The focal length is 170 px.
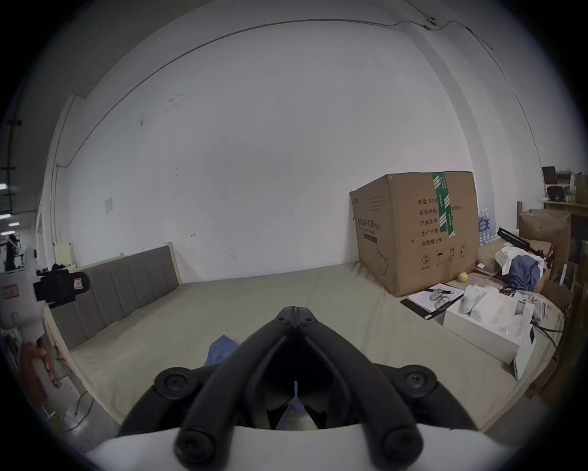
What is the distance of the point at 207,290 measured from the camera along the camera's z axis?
1057 mm

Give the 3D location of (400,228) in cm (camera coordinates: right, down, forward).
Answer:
(40.5, -2.8, 58.1)

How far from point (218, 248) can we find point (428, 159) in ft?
6.160

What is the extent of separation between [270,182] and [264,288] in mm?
721

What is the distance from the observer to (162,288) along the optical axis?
106.2cm

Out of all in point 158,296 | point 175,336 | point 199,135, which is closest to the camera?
point 175,336

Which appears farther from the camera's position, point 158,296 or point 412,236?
point 158,296

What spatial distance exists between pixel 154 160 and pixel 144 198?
1.258 ft

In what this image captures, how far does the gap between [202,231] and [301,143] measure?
1.006 metres

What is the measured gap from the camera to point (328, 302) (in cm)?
70.2

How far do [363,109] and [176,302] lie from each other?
1.929m

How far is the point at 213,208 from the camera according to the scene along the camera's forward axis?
1.243 metres

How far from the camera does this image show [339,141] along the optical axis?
112.9 centimetres

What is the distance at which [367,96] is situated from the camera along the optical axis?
105.3cm

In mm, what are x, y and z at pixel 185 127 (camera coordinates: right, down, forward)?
(-974, -974, 1172)

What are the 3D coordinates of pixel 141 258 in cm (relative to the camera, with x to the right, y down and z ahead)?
(-108.1, 16.1, 91.7)

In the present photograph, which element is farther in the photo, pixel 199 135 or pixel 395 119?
pixel 199 135

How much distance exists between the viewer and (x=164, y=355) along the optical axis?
15.89 inches

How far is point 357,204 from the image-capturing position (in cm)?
103.7

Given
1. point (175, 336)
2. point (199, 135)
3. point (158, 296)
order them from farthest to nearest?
point (199, 135)
point (158, 296)
point (175, 336)

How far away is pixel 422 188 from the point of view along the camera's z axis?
0.551m

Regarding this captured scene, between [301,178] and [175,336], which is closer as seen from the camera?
[175,336]

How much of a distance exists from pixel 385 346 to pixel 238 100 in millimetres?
1778
